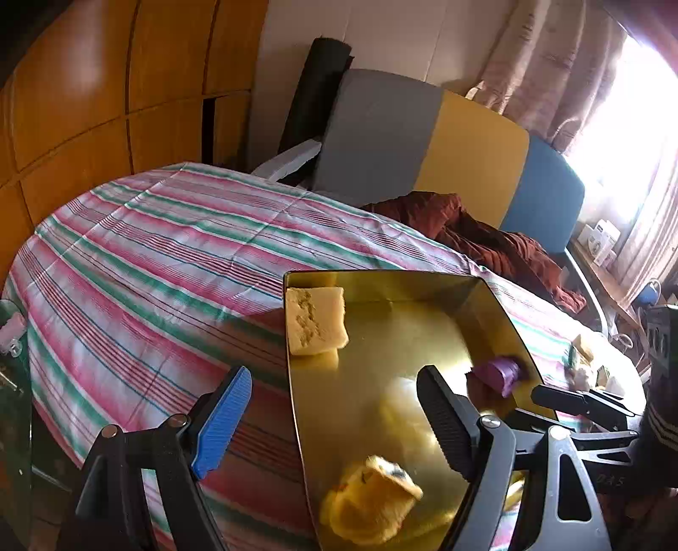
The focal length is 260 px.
| distant one of the spot at column 244, row 182, the yellow crumpled packet near column 373, row 505 | spot at column 244, row 182 |
| estimated 3D distance, the sponge near column 316, row 326 to the striped tablecloth near column 148, row 262 (centimeters) | 26.3 |
| the spot at column 207, row 143 to the yellow crumpled packet near column 373, row 505 straight line (centimeters) | 120.8 |
| nearer of the spot at column 438, row 290 and the sponge near column 316, row 326 | sponge near column 316, row 326 |
| the striped tablecloth near column 148, row 262 distance from viewpoint (centimeters) | 30.0 |
